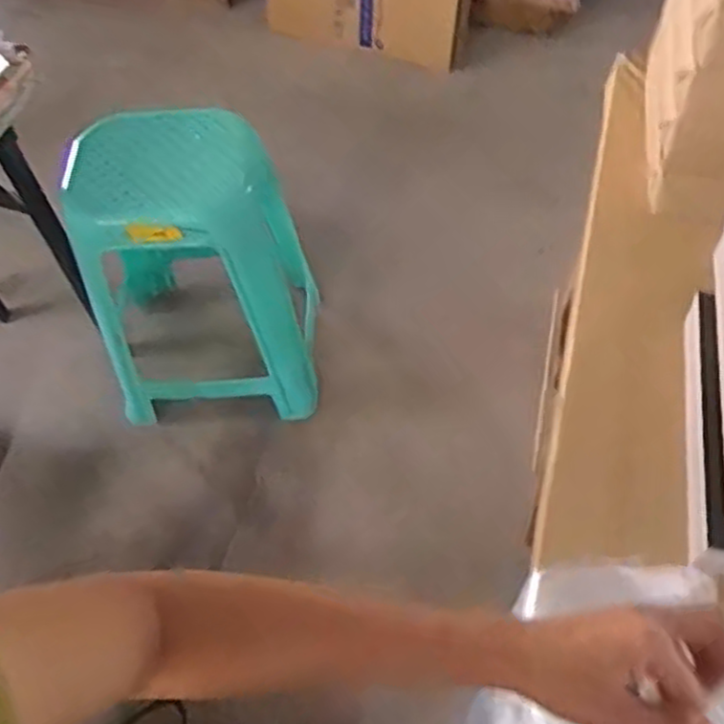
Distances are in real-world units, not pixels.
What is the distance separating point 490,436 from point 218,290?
30.57 inches

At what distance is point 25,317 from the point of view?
2143mm

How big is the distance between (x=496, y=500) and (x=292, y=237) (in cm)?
83.1

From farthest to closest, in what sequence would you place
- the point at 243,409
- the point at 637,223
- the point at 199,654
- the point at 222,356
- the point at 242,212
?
the point at 222,356, the point at 243,409, the point at 242,212, the point at 637,223, the point at 199,654

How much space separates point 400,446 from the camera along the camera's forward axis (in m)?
2.02

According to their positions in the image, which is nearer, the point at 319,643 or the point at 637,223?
the point at 319,643

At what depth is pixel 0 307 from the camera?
213.2cm

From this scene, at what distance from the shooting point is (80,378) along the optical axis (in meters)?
2.17

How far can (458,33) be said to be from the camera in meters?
2.69

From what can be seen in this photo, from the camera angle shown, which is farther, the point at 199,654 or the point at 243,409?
the point at 243,409

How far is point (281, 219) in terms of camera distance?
150.5 centimetres

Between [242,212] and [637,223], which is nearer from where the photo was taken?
[637,223]

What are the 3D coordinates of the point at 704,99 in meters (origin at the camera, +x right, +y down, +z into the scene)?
(0.330, -0.253, 0.733)

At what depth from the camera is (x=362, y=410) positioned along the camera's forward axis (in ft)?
6.82

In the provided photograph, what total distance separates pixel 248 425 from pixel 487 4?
67.82 inches

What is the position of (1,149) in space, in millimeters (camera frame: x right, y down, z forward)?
(-617, -364, 1301)

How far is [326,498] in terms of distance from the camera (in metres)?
1.77

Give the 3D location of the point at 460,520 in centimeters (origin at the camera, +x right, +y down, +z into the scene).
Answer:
(24.6, 39.6, 191.9)

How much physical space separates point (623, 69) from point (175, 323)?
1286 mm

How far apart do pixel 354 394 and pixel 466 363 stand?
31.6 cm

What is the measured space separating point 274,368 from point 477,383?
575 mm

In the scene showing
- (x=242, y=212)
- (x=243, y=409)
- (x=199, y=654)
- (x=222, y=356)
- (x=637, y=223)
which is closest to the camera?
(x=199, y=654)

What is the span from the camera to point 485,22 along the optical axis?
2.63 metres
